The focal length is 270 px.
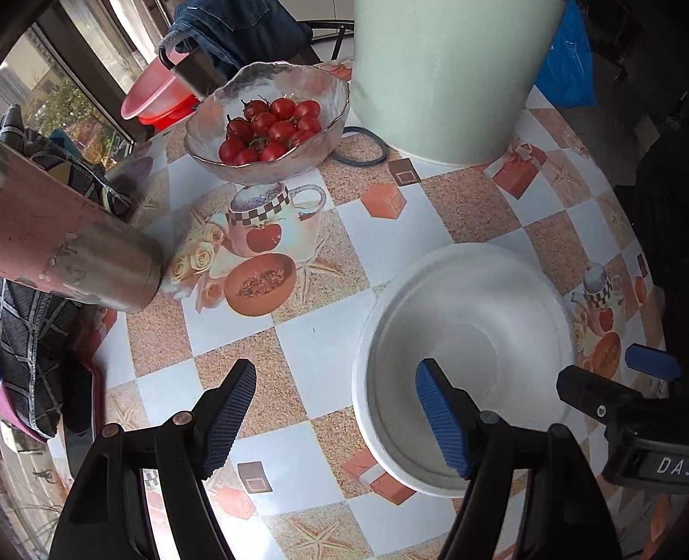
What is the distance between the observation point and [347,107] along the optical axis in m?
0.155

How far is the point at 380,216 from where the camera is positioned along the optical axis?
0.183 metres

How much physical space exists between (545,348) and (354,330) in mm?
119

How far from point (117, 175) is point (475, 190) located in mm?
366

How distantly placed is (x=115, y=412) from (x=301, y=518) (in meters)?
0.178

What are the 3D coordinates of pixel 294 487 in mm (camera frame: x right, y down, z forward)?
(-32, 135, 136)

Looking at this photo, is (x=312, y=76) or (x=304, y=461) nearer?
(x=304, y=461)

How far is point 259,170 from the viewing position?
0.154 metres

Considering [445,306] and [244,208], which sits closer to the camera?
[445,306]

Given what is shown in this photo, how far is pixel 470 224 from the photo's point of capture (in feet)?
0.585

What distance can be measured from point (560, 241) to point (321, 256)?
0.644ft

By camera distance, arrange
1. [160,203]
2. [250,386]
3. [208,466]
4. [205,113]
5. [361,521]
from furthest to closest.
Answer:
1. [160,203]
2. [205,113]
3. [361,521]
4. [250,386]
5. [208,466]

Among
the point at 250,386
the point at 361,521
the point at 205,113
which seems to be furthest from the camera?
the point at 205,113

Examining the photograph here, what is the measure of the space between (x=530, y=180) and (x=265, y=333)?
250 mm

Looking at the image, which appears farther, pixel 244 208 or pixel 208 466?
pixel 244 208

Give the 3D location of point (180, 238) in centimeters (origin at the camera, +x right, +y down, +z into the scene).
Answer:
(-13.1, -3.5, 18.8)

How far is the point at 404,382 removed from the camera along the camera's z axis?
0.145 metres

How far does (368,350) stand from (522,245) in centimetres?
14.8

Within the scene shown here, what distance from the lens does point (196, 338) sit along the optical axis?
0.543 ft

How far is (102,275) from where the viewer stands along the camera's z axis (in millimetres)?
122

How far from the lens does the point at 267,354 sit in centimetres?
16.1

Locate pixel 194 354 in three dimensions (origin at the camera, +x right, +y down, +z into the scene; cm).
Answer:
(-10.4, 5.1, 16.3)

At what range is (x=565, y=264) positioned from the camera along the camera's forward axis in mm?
168
